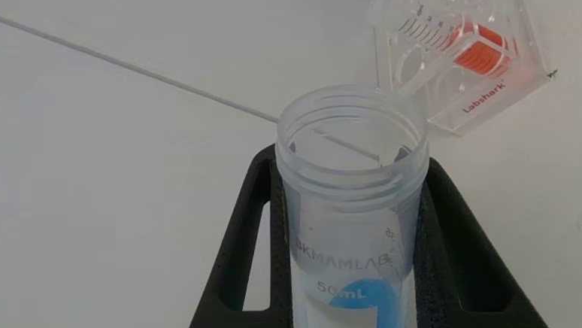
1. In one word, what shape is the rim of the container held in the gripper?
Round
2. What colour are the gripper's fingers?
Black
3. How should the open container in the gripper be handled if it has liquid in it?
Keep it upright and move it slowly so nothing spills out of the open top.
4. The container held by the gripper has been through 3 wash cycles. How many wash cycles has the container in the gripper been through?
3 wash cycles
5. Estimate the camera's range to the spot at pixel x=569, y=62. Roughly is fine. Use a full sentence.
In this image, the depth of the spot at pixel x=569, y=62 is roughly 33 centimetres.
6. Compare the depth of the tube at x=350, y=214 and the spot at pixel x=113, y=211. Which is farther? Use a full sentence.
Depth comparison of the tube at x=350, y=214 and the spot at pixel x=113, y=211: the farther is the spot at pixel x=113, y=211.
